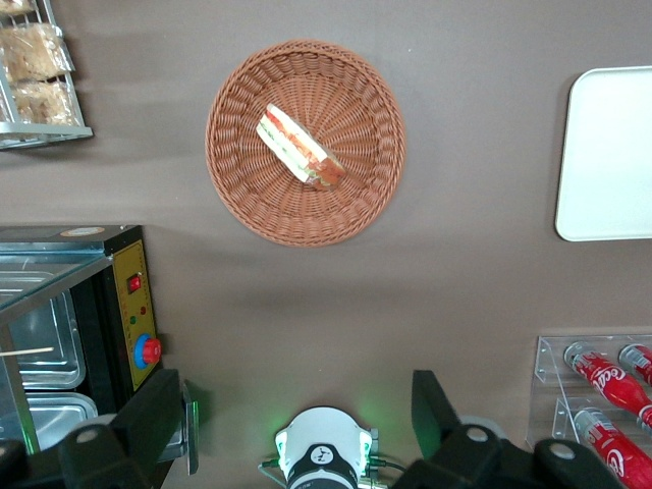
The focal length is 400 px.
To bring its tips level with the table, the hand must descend 50.7 cm.
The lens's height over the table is 65.0 cm.
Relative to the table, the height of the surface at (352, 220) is 4.0 cm.
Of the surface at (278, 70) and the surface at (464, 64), the surface at (464, 64) is lower.
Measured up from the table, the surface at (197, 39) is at 0.0 cm.
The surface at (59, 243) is 11.8 cm above the table.
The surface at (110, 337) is 13.4 cm above the table.
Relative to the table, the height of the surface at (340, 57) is 5.7 cm.
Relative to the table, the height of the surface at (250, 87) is 2.9 cm.
